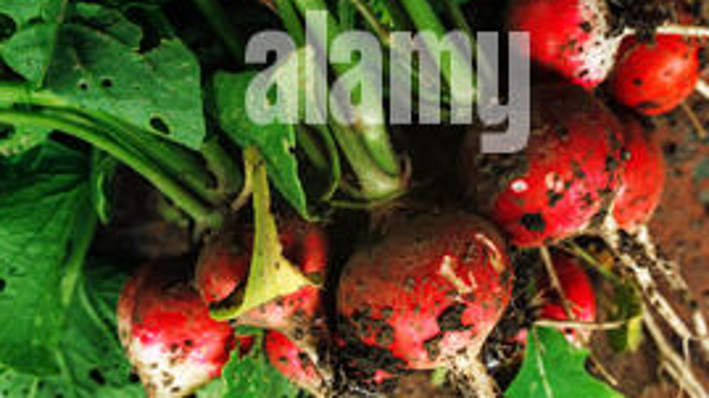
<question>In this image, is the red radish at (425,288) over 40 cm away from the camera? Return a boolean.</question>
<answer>false</answer>
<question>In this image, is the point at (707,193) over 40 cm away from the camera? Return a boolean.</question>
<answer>false</answer>
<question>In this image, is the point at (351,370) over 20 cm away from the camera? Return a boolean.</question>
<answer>true</answer>
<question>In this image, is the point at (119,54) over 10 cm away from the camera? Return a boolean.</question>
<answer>true</answer>
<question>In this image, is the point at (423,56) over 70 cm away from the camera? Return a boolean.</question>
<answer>false</answer>
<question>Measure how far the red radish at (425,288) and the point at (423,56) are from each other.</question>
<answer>approx. 4.5 cm</answer>
